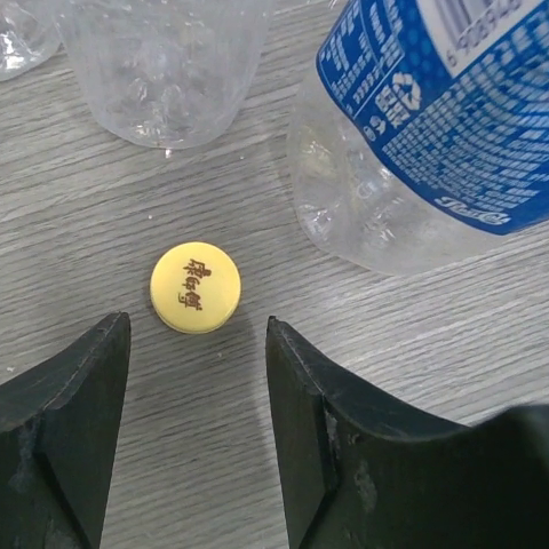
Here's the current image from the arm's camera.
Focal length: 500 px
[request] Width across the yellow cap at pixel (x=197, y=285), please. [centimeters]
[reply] Around 2.9 centimeters.
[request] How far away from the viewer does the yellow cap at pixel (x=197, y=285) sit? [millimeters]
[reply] Around 159 millimeters.
